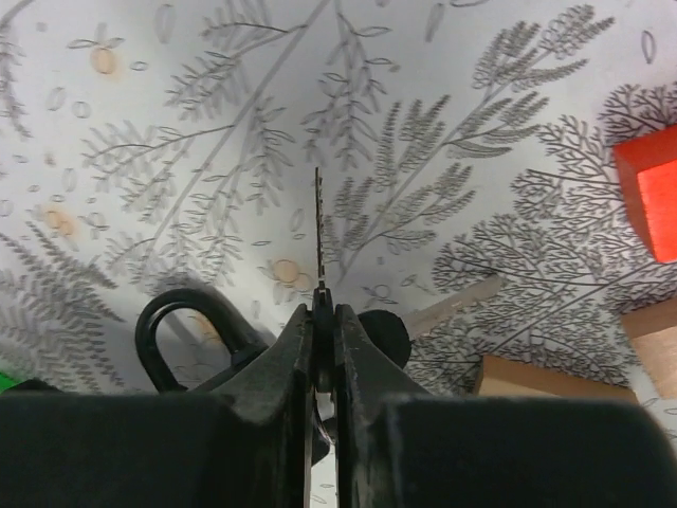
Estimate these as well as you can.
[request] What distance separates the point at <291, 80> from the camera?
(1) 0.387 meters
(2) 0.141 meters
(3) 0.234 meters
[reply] 2
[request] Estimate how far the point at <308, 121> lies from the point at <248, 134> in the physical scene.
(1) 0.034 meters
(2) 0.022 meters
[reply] 2
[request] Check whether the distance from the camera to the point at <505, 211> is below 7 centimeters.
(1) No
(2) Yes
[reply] 1
